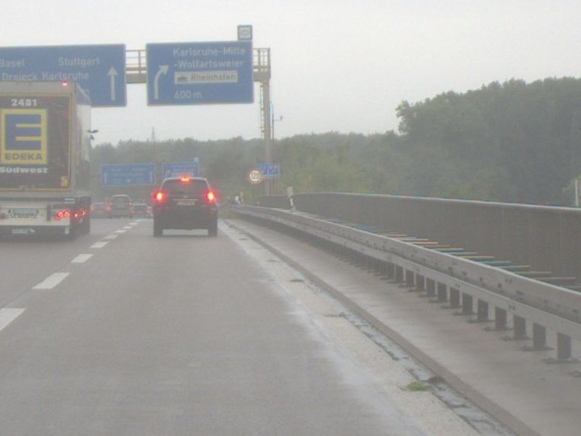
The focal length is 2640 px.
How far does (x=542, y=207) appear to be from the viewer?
95.5 feet

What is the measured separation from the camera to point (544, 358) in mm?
20421

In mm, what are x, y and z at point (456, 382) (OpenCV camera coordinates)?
(1225, 1206, 19588)

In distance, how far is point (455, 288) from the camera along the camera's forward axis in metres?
30.2

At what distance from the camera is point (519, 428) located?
15.6 meters

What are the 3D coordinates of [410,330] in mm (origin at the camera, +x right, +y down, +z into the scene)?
(1126, 1045, 24791)

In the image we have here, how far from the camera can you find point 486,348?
71.1ft

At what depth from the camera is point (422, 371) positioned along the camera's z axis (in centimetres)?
2056

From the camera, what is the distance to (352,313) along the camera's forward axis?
2902 centimetres

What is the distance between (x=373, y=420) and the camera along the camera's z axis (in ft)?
55.7

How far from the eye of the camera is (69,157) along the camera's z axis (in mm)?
64893
